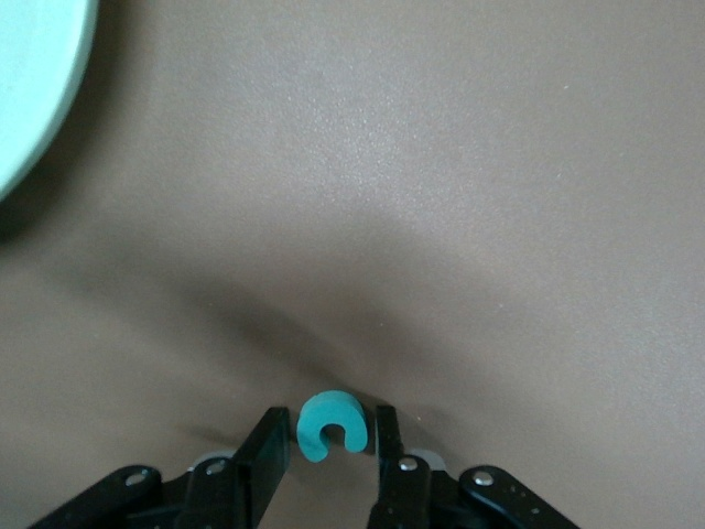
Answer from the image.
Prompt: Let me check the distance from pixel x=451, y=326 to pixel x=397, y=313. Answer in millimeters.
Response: 20 millimeters

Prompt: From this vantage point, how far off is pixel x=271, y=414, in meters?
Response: 0.152 meters

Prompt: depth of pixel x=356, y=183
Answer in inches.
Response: 5.7 inches

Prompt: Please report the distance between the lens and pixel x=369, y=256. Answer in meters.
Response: 0.148 meters

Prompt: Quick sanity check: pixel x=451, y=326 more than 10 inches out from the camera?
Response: no

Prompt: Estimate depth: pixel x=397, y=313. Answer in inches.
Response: 5.9 inches

